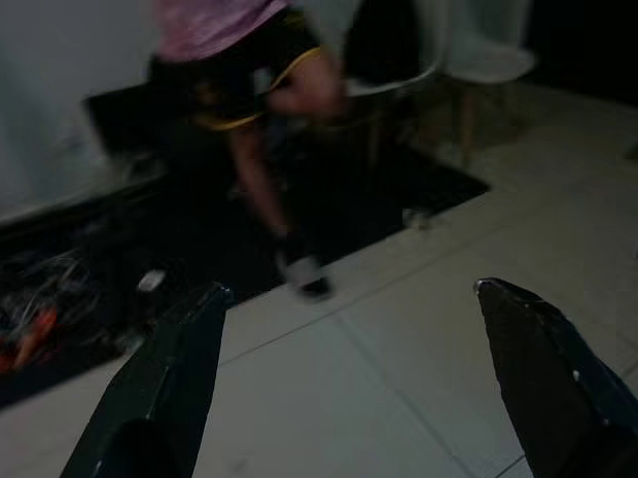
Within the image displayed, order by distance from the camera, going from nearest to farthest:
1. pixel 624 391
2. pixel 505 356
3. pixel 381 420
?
pixel 624 391
pixel 505 356
pixel 381 420

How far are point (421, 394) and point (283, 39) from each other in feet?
2.98

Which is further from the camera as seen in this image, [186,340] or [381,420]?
[381,420]

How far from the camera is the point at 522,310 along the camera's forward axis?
0.09m

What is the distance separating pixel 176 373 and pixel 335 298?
1.21m

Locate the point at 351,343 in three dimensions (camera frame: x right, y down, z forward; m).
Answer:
(0.089, 0.286, 1.139)

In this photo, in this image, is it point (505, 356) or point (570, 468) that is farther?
point (505, 356)

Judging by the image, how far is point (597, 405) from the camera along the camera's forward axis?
67mm

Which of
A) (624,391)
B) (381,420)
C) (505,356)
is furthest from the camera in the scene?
(381,420)

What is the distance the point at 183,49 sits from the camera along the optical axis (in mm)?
1052

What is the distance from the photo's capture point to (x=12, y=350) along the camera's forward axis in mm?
1209

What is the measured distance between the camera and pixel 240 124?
113.7 centimetres

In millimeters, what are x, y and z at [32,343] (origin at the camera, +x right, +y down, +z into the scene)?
(-819, 300, 1203)

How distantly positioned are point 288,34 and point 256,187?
41.6cm

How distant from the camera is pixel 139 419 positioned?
0.217 ft

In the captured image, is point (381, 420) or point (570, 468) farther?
point (381, 420)

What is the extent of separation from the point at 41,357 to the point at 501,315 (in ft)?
4.65

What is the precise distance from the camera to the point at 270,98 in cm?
108.8

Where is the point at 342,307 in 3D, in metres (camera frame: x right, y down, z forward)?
(0.070, 0.206, 1.247)

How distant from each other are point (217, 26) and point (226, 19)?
0.03m

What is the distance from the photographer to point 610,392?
0.228 ft

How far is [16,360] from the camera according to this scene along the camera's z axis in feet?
3.89

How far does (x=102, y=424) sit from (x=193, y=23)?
1133 mm
